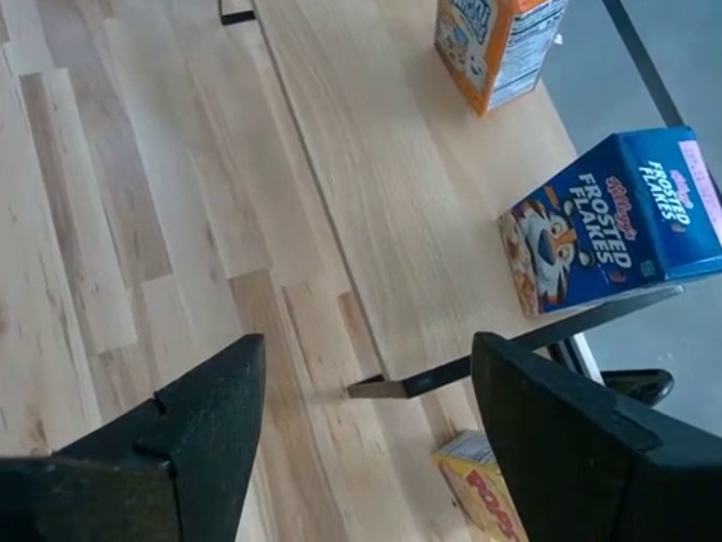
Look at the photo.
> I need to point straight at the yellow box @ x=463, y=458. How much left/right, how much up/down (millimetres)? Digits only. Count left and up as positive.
-94, -219
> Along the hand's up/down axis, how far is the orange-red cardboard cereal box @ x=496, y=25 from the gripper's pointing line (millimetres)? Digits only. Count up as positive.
86
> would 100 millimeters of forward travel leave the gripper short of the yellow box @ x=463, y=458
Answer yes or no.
yes
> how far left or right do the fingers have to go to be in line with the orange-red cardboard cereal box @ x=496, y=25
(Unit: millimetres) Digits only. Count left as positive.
-85
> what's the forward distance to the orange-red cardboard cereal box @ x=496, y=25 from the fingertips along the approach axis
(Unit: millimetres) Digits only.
216
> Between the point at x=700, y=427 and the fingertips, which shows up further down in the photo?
the point at x=700, y=427
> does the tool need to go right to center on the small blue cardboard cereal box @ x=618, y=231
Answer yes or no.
yes
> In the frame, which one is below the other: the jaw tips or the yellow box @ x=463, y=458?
the yellow box @ x=463, y=458
